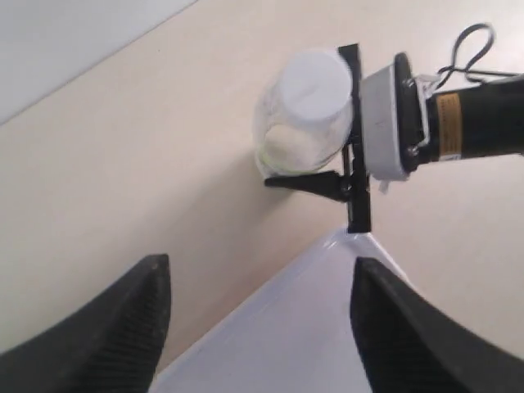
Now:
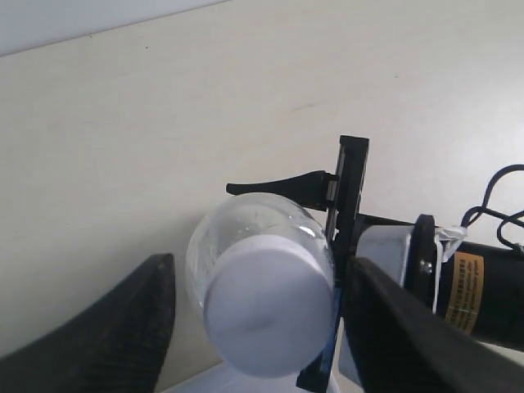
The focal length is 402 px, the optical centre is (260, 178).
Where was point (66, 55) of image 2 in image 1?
[106, 74]
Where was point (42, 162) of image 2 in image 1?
[117, 156]
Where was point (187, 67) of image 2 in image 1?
[198, 55]
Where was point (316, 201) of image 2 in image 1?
hidden
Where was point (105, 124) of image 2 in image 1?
[152, 115]
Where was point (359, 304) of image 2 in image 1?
on the gripper
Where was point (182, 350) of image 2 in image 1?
[266, 257]
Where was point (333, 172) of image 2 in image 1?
hidden
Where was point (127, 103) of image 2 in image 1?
[163, 95]
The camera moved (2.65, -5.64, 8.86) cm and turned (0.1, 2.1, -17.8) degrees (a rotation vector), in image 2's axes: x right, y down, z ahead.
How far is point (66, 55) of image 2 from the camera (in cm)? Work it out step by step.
In image 1: (106, 74)
Lens distortion: small
With the camera's turn undone = (106, 74) rotated by (-0.1, -2.1, 17.8) degrees = (129, 28)
Disparity in x = 129 - 66 = 63 px
Pixels from centre = 129 - 260 = -131 px
Depth = (focal length * move right - pixels from centre * move ahead) / disparity = (402 * 2.65 - (-131) * 8.86) / 63 = (1065.3 - (-1160.66)) / 63 = 2225.96 / 63 = 35.3 cm
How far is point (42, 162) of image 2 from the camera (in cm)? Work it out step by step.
In image 1: (117, 156)
Lens distortion: small
With the camera's turn undone = (117, 156) rotated by (-0.1, -2.1, 17.8) degrees = (114, 111)
Disparity in x = 114 - 42 = 72 px
Pixels from centre = 114 - 260 = -146 px
Depth = (focal length * move right - pixels from centre * move ahead) / disparity = (402 * 2.65 - (-146) * 8.86) / 72 = (1065.3 - (-1293.56)) / 72 = 2358.86 / 72 = 32.8 cm
